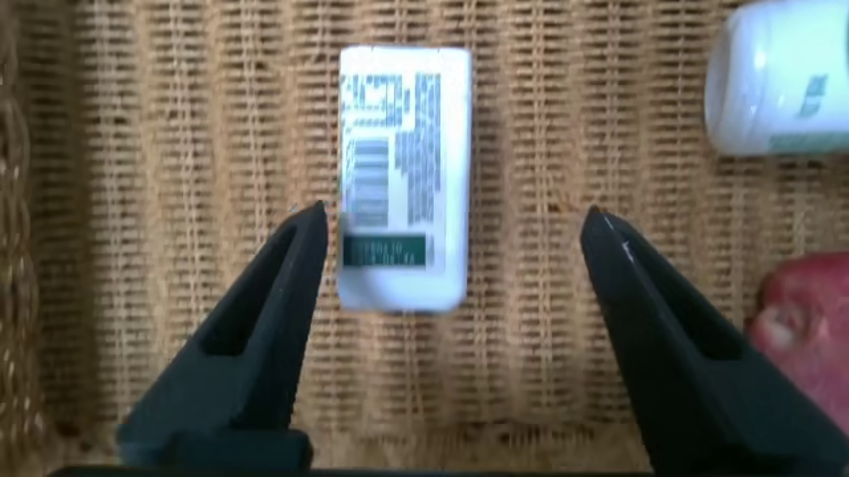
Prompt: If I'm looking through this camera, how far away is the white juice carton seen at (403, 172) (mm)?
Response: approximately 132 mm

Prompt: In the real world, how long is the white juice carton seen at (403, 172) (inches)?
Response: approximately 3.2 in

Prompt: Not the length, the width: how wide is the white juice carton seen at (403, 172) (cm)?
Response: approximately 3.9 cm

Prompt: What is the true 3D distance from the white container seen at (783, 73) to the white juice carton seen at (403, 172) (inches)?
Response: approximately 4.8 in

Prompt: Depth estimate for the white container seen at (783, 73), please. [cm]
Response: approximately 13.1 cm

